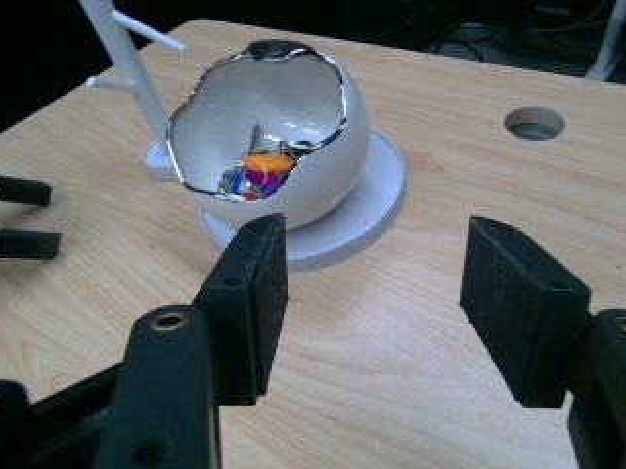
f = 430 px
Input: Estimate depth: the point at column 601, row 282. Use inches. Leave out the unit.
Output: 9.8
Input: Estimate the true distance between the point at column 100, row 100 and the point at column 349, row 61. Use inches. Leave out the unit.
Output: 12.3
Input: Depth-wise, which is further back, the point at column 141, row 204 or the point at column 349, row 61?
Output: point at column 349, row 61
Input: The point at column 100, row 100 is it farther from camera than the point at column 10, row 372?
Output: yes
Input: distance from camera to the point at column 472, row 208? Use inches. Leave out the unit.
Output: 12.1
Input: I need the actual distance from the point at column 10, row 372 to the point at column 472, row 208, not the on-screen one. Use inches. Leave out the unit.
Output: 13.4
Input: Does the gap between the lens and the point at column 589, row 178 exceed 9.5 inches?
Output: yes
